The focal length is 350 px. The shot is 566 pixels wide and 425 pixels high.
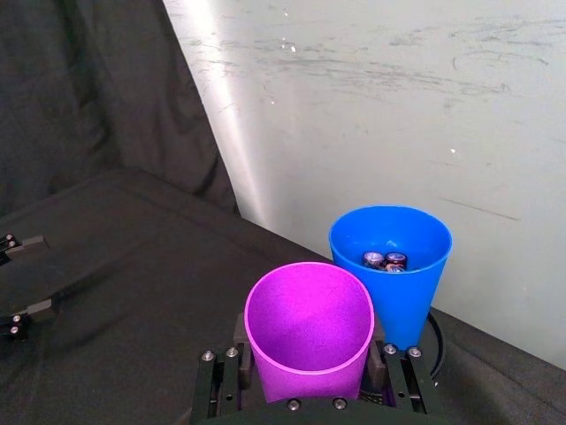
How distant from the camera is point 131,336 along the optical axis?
0.383 meters

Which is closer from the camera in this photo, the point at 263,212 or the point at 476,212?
the point at 476,212

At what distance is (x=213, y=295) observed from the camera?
41.6 centimetres

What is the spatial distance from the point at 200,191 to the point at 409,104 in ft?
1.792

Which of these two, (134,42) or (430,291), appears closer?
(430,291)

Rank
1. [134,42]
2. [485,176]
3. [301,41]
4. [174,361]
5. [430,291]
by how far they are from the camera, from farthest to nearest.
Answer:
[134,42] → [301,41] → [485,176] → [174,361] → [430,291]

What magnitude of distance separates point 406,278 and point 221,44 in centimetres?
79.3

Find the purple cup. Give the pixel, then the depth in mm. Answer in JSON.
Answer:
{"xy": [309, 325], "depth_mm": 170}

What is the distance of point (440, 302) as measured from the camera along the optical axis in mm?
725

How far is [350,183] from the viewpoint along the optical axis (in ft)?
2.405

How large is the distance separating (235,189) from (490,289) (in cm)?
76.0

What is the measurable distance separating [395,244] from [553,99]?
0.349m

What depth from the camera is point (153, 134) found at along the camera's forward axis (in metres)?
0.809

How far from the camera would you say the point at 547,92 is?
1.358 ft

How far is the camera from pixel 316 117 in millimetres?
707

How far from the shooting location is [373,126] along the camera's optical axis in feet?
2.024

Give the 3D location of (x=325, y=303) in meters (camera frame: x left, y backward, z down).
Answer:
(-0.021, -0.165, 0.043)

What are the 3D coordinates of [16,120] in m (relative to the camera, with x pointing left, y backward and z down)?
(0.500, -0.649, -0.174)

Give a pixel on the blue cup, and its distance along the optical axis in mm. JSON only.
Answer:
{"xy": [393, 265], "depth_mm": 219}
